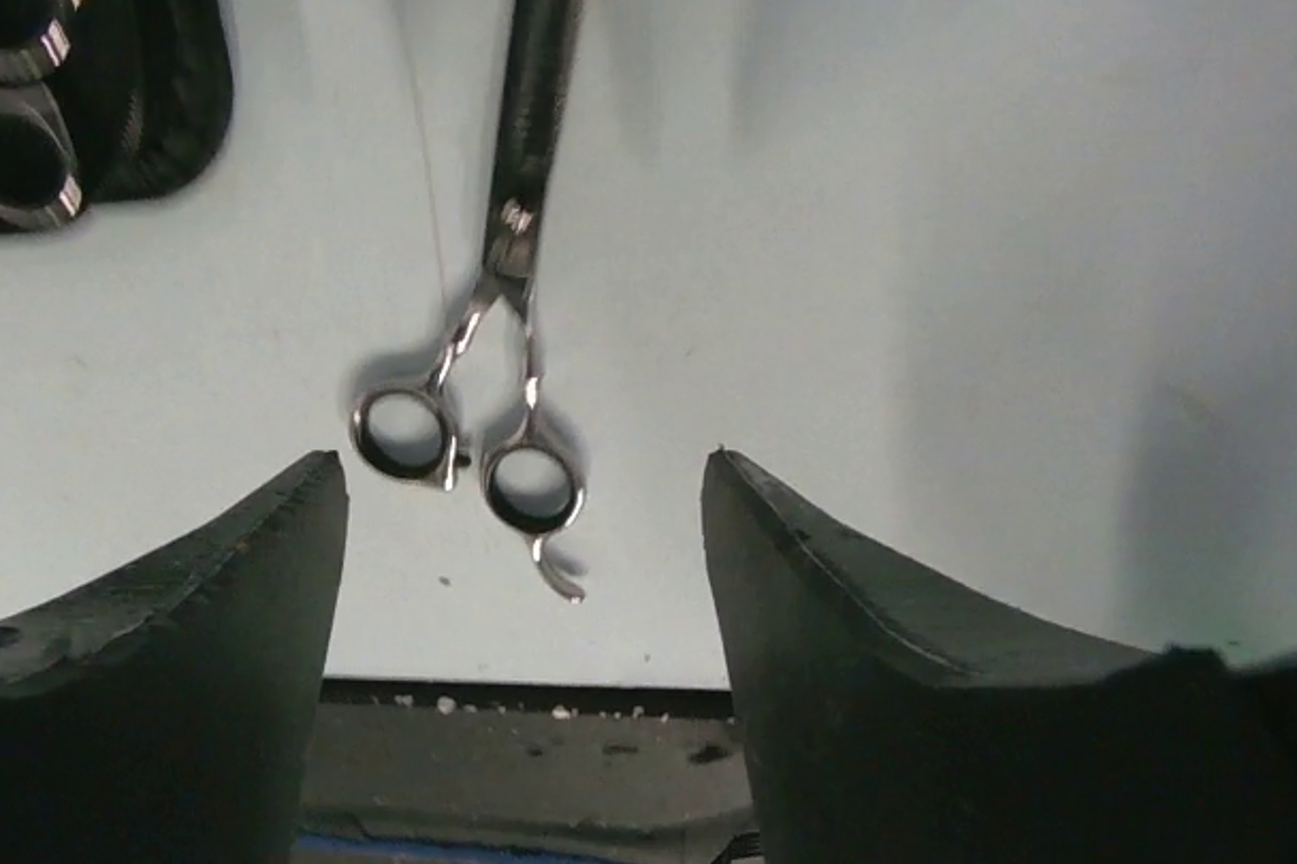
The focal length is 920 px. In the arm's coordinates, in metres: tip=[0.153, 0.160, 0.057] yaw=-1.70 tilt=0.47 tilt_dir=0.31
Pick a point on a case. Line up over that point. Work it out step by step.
Case: at (175, 109)
Where the gripper would land: (578, 340)
Offset right in the image: about -0.079 m
Offset up in the image: about 0.047 m
Image right, in the arm's axes = (cos(yaw), sin(yaw)) = (cos(-1.70), sin(-1.70)) = (-0.129, -0.992)
Image up, in the arm's axes = (-sin(yaw), cos(yaw)) = (0.992, -0.129)
Move = offset right * image right + offset up * image up = -0.079 * (-0.129, -0.992) + 0.047 * (0.992, -0.129) = (0.057, 0.072) m
Goal = tip + move = (0.153, 0.160) + (0.057, 0.072) = (0.210, 0.232) m
Distance to move = sqrt(0.057^2 + 0.072^2) = 0.092 m
Already lined up (within 0.02 m)? 0.092 >= 0.02, so no
